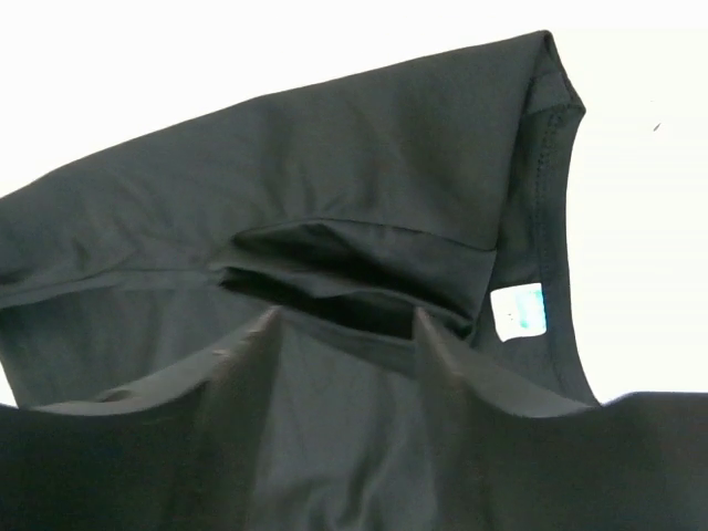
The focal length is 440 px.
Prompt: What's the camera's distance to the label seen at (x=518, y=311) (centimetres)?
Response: 21.4 centimeters.

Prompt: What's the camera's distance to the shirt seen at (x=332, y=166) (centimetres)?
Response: 23.3 centimeters.

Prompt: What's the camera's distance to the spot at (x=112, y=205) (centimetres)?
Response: 31.3 centimeters.

